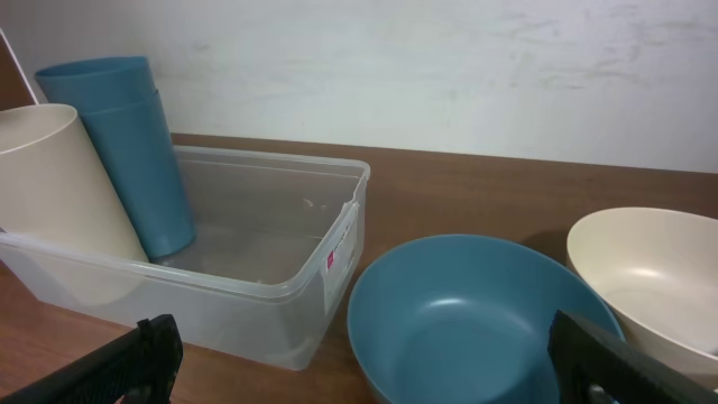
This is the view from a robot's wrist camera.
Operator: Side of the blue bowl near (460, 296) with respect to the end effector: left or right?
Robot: That's right.
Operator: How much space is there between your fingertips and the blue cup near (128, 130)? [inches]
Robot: Looks like 12.7 inches.
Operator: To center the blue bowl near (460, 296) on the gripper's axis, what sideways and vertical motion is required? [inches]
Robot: It's 3.5 inches to the right and 5.3 inches down.
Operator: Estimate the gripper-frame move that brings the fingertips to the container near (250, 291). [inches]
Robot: The hand-frame displacement from the fingertips to the container near (250, 291) is 2.6 inches to the left, 2.9 inches down and 4.3 inches forward.
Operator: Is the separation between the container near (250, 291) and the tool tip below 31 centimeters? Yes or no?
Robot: yes
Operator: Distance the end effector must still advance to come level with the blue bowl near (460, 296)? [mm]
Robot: It's 179 millimeters.
